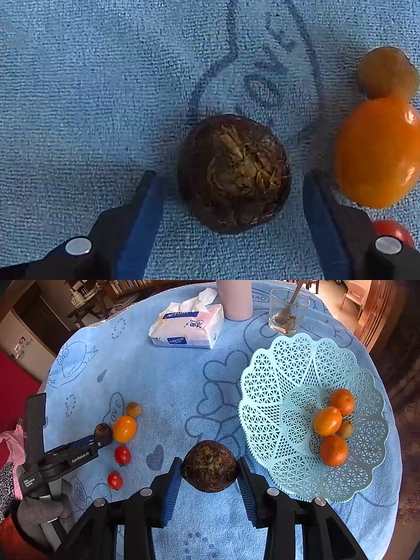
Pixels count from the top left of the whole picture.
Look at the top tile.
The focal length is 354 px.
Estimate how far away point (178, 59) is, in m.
0.141
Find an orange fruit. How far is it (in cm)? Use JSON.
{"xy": [379, 151], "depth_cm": 11.5}
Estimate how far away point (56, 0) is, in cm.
14.0
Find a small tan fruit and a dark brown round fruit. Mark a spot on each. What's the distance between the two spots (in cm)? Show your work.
Small tan fruit: pixel (387, 72), depth: about 13.5 cm
Dark brown round fruit: pixel (234, 173), depth: about 11.0 cm
Difference in the image plane: about 7.1 cm
Depth difference = 13.5 - 11.0 = 2.5 cm
Distance = sqrt(difference in the image plane^2 + depth difference^2) = sqrt(7.1^2 + 2.5^2) = 7.5 cm
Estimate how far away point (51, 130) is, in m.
0.126
